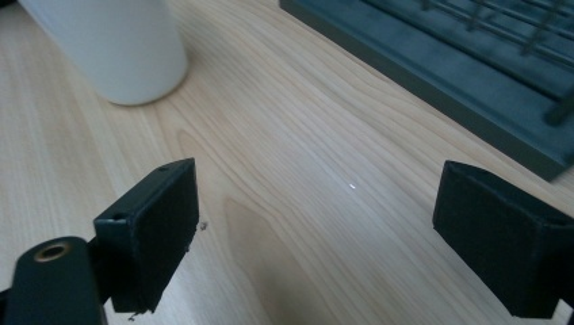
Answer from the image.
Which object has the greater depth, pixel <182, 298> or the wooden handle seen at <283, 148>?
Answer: The camera can't see the wooden handle from here.
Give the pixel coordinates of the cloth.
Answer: I don't see any cloth in this image.
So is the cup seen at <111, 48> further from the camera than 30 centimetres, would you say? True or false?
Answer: false
